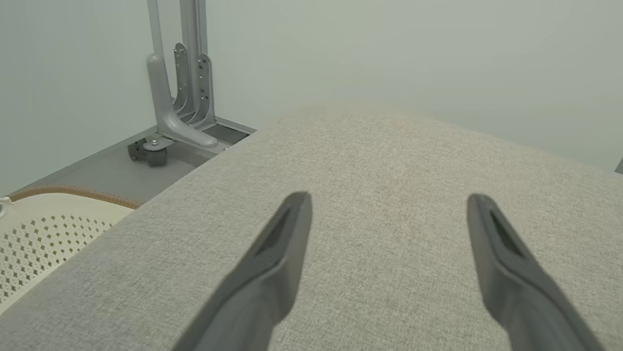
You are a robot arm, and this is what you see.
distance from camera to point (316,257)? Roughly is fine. approximately 28cm
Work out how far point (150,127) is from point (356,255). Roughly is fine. approximately 84cm
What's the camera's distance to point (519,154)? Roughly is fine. approximately 43cm
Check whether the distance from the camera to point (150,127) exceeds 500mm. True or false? true
